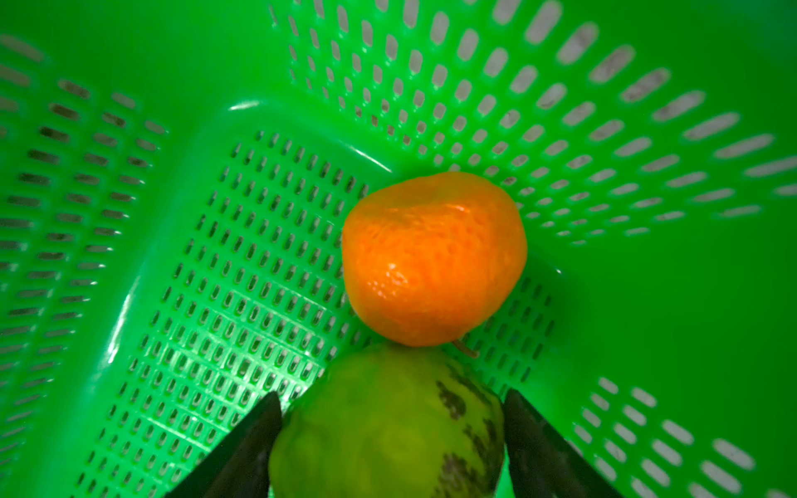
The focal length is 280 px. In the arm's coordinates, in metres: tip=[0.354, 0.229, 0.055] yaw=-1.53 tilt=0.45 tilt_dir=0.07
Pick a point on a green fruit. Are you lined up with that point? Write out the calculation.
Green fruit: pixel (387, 428)
Spot straight below the gripper: (394, 406)
Offset right in the image ≈ -0.002 m
Offset up in the image ≈ 0.008 m (measured in the arm's xy plane; from this camera angle, the point appears below the landing spot)
Image right, in the arm's axes = (cos(yaw), sin(yaw)) = (cos(-1.53), sin(-1.53)) = (0.041, -0.999)
Image up, in the arm's axes = (-sin(yaw), cos(yaw)) = (0.999, 0.041)
Move = offset right · image right + offset up · image up = -0.002 · (0.041, -0.999) + 0.008 · (0.999, 0.041) = (0.008, 0.002) m
New position = tip + move = (0.354, 0.229) + (0.008, 0.002) = (0.362, 0.231) m
Length of the move = √(0.008² + 0.002²) = 0.008 m
Lined up (within 0.02 m)? 0.008 < 0.02, so yes
